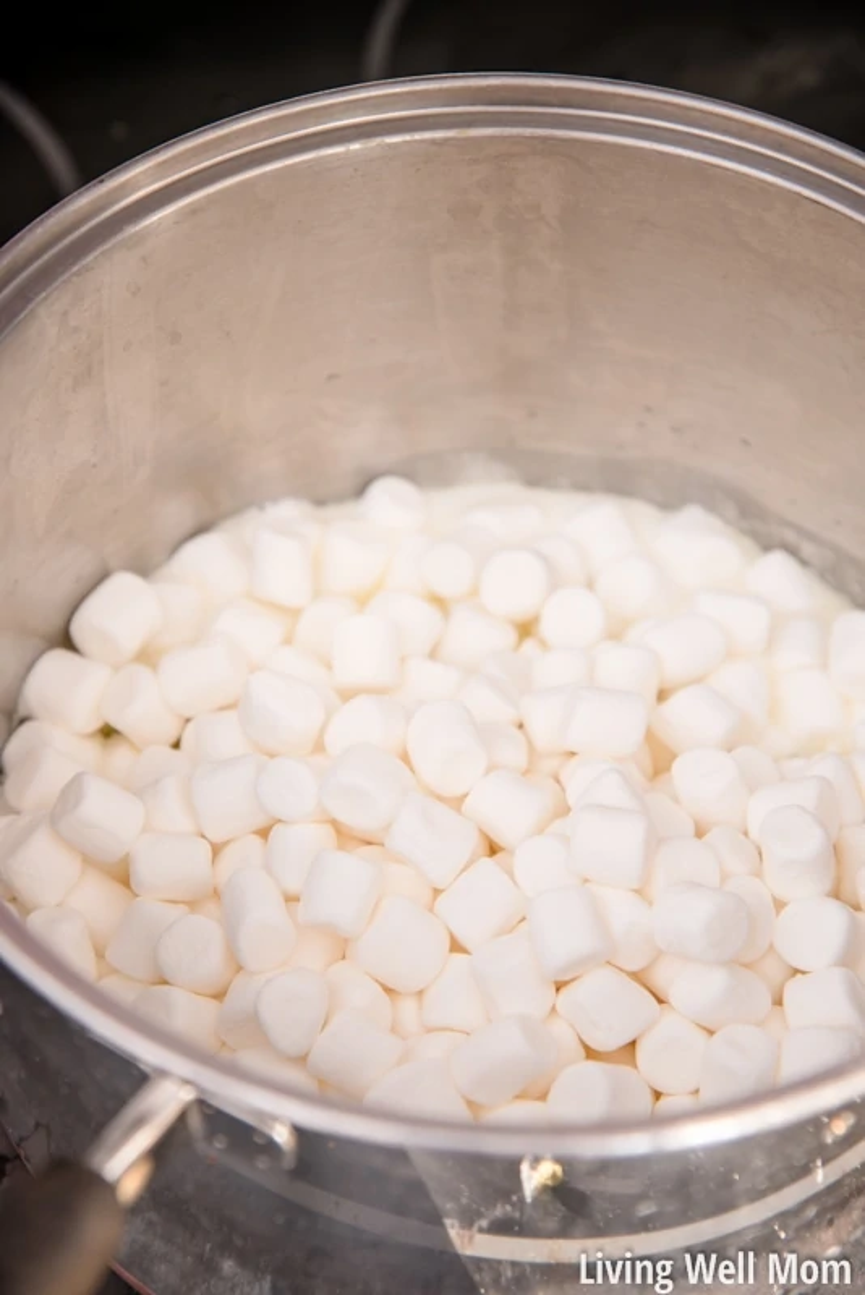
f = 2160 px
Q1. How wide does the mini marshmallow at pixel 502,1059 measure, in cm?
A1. 1.1 cm

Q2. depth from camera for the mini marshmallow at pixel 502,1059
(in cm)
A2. 33.0 cm

